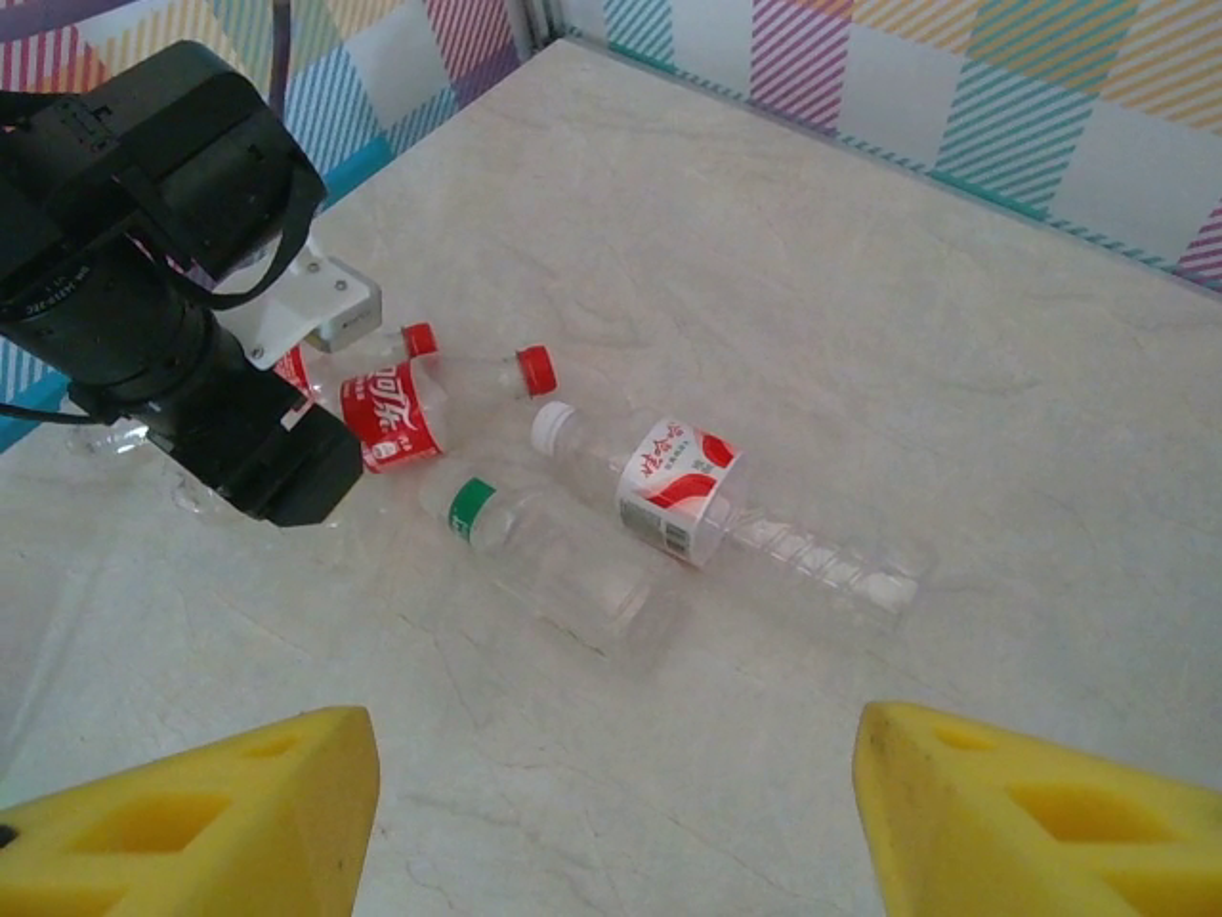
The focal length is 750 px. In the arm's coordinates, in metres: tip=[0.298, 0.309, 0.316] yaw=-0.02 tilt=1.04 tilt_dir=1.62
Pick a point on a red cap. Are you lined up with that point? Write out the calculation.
Red cap: pixel (537, 362)
Where the gripper would land if lowered vertically: (693, 895)
Gap right in the image ≈ -0.075 m
Gap up in the image ≈ 0.283 m
Image right, in the arm's axes = (cos(yaw), sin(yaw)) = (cos(-0.02), sin(-0.02)) = (1.000, -0.020)
Image up, in the arm's axes = (-sin(yaw), cos(yaw)) = (0.020, 1.000)
Move = gap right · image right + gap up · image up = -0.075 · (1.000, -0.020) + 0.283 · (0.020, 1.000) = (-0.069, 0.284) m
Goal = tip + move = (0.298, 0.309) + (-0.069, 0.284) = (0.229, 0.593) m
Distance to move = √((-0.069)² + 0.284²) = 0.292 m
Lined up (within 0.02 m)? 0.292 ≥ 0.02, so no
